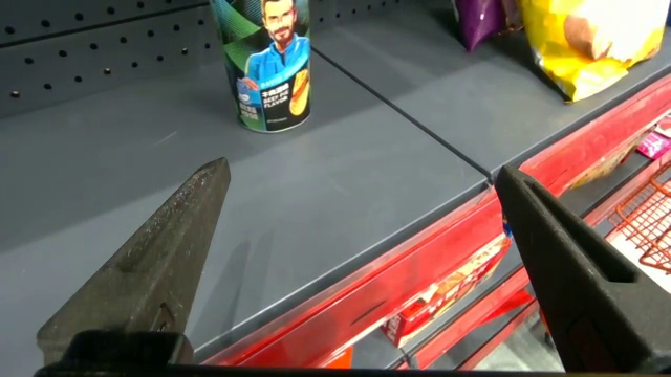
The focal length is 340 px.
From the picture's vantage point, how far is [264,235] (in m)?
0.212

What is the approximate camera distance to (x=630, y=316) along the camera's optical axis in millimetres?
68

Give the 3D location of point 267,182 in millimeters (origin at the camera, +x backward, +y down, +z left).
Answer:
(-242, -7, 47)

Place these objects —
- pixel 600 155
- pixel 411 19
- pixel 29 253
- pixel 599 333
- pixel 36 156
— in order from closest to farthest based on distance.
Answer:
pixel 599 333, pixel 29 253, pixel 36 156, pixel 600 155, pixel 411 19

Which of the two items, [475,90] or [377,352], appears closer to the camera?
[475,90]

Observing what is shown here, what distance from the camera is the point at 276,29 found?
22.6cm

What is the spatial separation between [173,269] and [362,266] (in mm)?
130

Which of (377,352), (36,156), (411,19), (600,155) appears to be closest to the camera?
(36,156)

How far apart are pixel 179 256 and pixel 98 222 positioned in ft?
0.567

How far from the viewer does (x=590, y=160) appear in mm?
301

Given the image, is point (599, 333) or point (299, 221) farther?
point (299, 221)

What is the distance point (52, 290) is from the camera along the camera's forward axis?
0.188 metres

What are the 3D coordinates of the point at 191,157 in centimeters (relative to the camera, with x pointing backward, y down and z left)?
(-25.9, -2.7, 10.9)

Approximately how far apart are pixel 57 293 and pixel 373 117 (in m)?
0.244

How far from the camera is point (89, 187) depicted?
0.239 m

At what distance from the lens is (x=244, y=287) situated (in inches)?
7.43

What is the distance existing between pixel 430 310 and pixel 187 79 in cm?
43.5

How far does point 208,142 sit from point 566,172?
296 mm

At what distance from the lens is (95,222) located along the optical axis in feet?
0.720

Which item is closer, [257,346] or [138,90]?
[257,346]

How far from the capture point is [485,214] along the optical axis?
0.777 ft

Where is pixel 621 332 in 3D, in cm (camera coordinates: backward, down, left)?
(-6.8, 2.8, -5.7)

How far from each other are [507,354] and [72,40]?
3.842 ft
